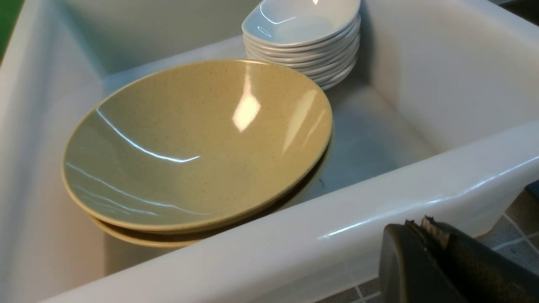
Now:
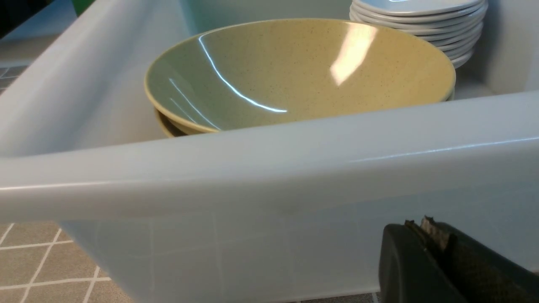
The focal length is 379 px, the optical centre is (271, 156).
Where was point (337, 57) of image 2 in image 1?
[239, 93]
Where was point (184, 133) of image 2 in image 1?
[110, 223]
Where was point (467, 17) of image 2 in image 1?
[343, 38]
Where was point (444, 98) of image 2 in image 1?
[322, 149]
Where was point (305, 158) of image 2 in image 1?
[205, 281]
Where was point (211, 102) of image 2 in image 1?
[131, 161]
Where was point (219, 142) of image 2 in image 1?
[137, 276]
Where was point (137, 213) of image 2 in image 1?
out of view
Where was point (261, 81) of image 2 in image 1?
[174, 126]
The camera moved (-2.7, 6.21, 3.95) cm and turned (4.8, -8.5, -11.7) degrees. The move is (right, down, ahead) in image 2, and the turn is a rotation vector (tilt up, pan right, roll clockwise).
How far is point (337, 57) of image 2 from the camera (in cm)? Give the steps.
In image 1: (239, 93)
Lens distortion: small
Without the rotation = (239, 93) rotated by (-4.8, 8.5, 11.7) degrees = (305, 126)
Parallax in y = 126 - 57 = 69 px
Pixels from centre = 126 - 156 = -30 px
Depth = (focal length * move down - pixels from centre * move ahead) / parallax = (379 * 6.21 - (-30) * 3.95) / 69 = (2353.59 - (-118.5)) / 69 = 2472.09 / 69 = 35.8 cm
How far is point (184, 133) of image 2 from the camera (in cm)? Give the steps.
In image 1: (110, 223)
Lens distortion: small
Without the rotation = (110, 223) rotated by (-4.8, 8.5, 11.7) degrees = (158, 224)
Parallax in y = 224 - 133 = 91 px
Pixels from centre = 224 - 156 = 68 px
Depth = (focal length * move down - pixels from centre * move ahead) / parallax = (379 * 6.21 - 68 * 3.95) / 91 = (2353.59 - 268.6) / 91 = 2084.99 / 91 = 22.9 cm
